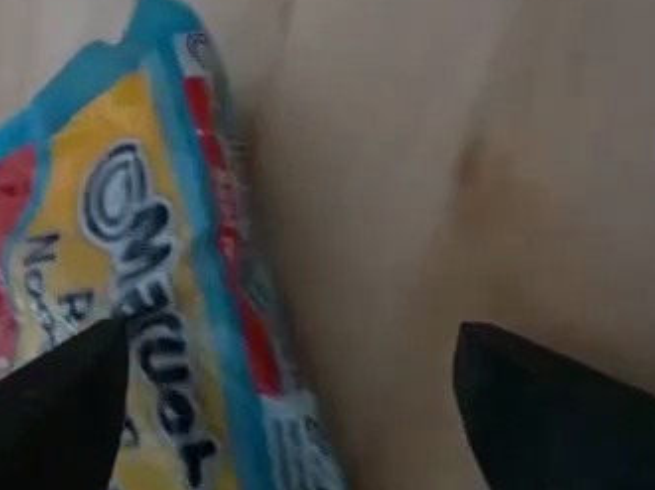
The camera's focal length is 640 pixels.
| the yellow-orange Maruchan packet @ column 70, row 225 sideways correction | left: 4.4 cm |
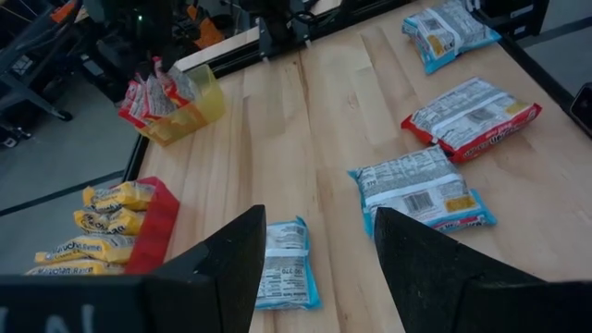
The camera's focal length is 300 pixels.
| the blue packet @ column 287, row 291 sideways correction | left: 2.4 cm |
